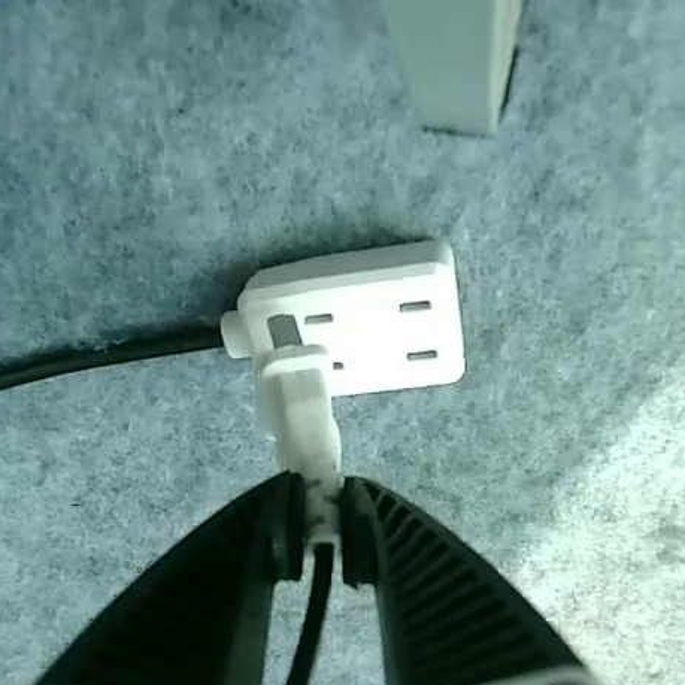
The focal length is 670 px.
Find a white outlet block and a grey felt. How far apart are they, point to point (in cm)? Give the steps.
White outlet block: at (379, 306), depth ≈ 14.7 cm
Grey felt: at (94, 164), depth ≈ 15.4 cm
Difference across the image ≈ 7.2 cm
Depth difference = 15.4 - 14.7 = 0.7 cm
Distance = sqrt(difference across the image^2 + depth difference^2) = sqrt(7.2^2 + 0.7^2) = 7.2 cm
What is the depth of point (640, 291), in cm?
16.0
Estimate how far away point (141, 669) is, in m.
0.080
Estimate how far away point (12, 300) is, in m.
0.170
